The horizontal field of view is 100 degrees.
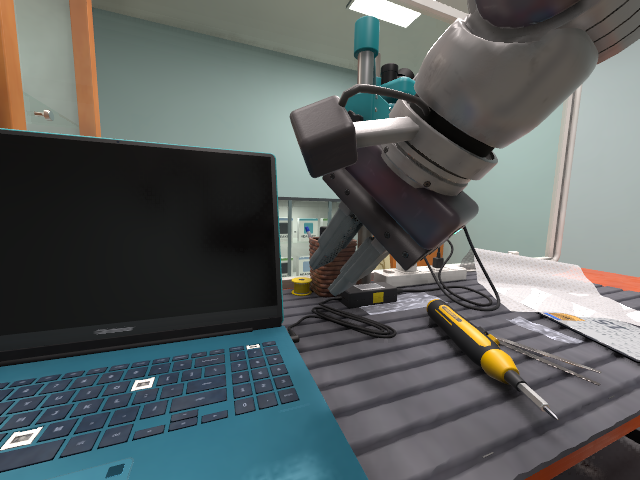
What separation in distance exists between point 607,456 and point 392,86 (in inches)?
20.21

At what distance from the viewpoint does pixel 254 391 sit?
224mm

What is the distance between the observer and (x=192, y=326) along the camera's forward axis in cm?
30.9

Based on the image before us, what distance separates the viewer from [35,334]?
26.1 cm

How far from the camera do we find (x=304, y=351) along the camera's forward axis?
0.338m

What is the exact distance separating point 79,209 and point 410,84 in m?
0.460

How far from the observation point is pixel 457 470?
187 millimetres

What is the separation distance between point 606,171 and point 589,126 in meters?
0.368

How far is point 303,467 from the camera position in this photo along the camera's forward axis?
161 mm

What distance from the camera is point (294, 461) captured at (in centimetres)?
16.4

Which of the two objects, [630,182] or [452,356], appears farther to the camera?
[630,182]

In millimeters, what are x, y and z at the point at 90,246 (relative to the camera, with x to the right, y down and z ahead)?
(-241, 7, 284)

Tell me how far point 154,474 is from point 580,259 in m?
2.865

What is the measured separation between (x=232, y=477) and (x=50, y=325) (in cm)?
24.7

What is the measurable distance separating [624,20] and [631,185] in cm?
265.0

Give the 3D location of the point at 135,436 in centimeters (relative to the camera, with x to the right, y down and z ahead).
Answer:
(-12.1, 12.9, 17.8)

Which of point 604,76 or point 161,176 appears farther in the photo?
point 604,76

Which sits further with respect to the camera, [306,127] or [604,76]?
[604,76]

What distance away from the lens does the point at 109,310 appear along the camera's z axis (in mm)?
283

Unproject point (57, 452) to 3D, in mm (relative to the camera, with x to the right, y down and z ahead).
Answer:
(-162, 131, 167)

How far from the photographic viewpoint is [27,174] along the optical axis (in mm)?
273

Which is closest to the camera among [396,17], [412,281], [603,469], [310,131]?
[310,131]

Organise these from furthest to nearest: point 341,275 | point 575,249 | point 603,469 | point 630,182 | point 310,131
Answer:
1. point 575,249
2. point 630,182
3. point 603,469
4. point 341,275
5. point 310,131
